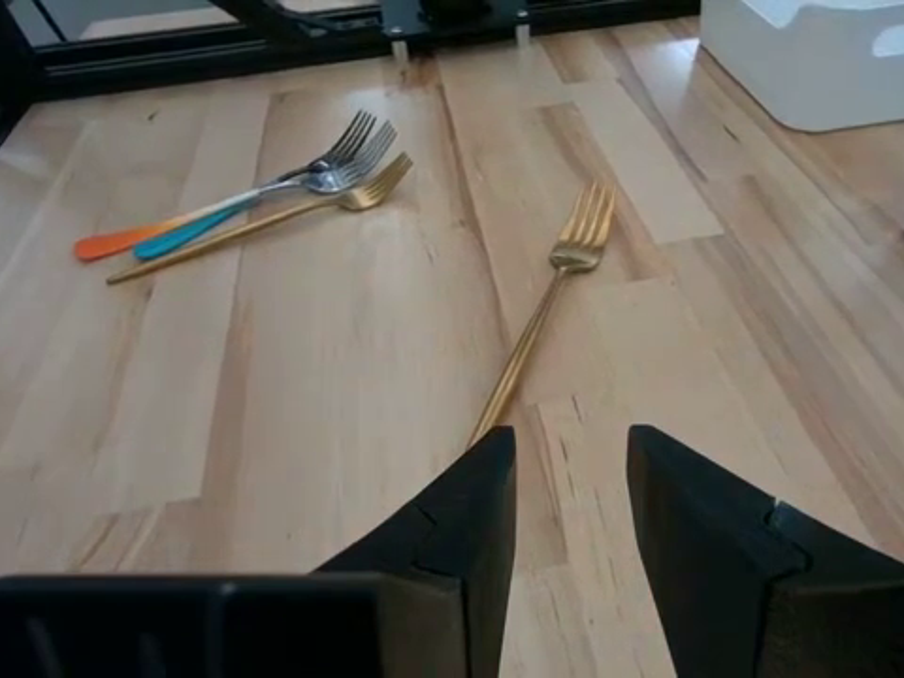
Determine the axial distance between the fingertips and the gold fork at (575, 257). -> 22.8 centimeters
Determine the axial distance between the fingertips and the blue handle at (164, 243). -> 25.7 centimeters
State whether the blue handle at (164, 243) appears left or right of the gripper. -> left
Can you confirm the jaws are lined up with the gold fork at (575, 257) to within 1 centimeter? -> no
